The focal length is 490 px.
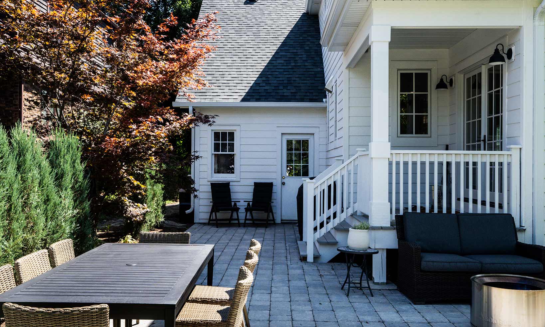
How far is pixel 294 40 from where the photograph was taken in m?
13.5

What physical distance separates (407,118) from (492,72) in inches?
68.4

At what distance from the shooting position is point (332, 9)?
23.2 feet

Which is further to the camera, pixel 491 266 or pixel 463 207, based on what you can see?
pixel 463 207

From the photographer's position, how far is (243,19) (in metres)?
14.2

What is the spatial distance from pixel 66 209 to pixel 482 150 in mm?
5687

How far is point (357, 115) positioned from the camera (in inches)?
330

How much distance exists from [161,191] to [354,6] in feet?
20.2

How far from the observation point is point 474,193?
7.34 metres

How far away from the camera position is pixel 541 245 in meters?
5.60

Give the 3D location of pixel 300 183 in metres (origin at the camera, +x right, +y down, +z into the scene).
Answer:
(0.70, 0.48, 11.87)

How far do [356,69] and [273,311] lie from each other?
4965 mm

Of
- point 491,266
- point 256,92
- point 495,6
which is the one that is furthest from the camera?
point 256,92

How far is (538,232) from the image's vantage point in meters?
5.82

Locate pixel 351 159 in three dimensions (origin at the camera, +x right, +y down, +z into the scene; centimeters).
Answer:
(116, -6, 706)

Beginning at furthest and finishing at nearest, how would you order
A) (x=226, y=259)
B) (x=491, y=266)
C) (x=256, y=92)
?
(x=256, y=92) → (x=226, y=259) → (x=491, y=266)

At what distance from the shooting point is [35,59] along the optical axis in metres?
6.60

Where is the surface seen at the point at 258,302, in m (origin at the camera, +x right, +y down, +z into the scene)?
(-0.15, 1.46, 5.15)

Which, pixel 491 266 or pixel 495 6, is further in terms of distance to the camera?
pixel 495 6

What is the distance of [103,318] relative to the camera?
239cm

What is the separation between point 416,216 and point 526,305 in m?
1.90

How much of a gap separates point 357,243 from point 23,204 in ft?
11.7
